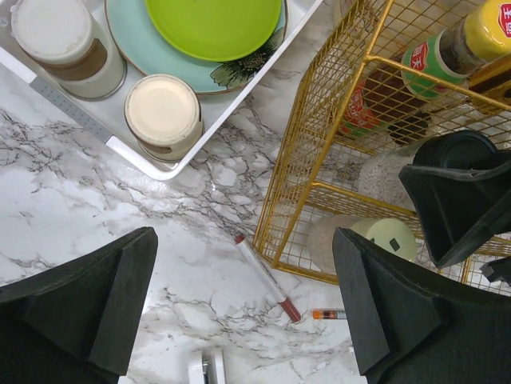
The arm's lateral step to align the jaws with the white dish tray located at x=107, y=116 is 163 mm left.
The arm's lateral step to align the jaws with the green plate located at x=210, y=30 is 48 mm left.
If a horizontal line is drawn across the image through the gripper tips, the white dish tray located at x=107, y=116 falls above it.
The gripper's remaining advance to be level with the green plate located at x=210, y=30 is 295 mm.
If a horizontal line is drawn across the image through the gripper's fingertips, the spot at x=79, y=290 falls below it.
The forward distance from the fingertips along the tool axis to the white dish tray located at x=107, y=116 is 213 mm.
